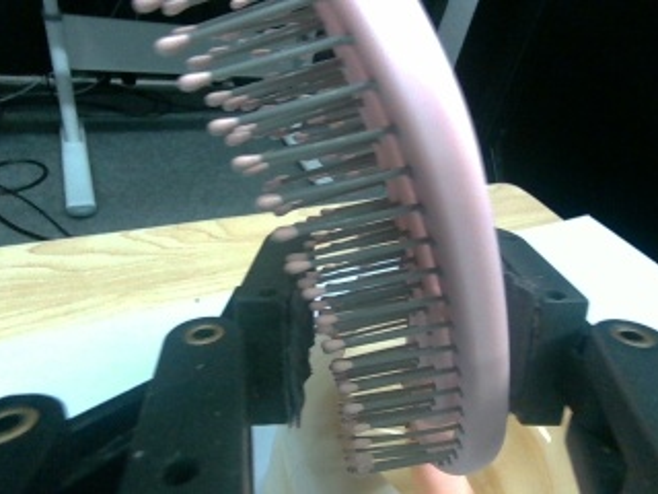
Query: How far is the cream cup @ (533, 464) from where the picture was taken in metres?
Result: Somewhere near 0.167 meters.
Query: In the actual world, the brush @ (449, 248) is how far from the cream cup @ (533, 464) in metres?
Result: Straight line: 0.144 meters.
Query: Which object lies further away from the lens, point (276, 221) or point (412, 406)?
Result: Probably point (276, 221).
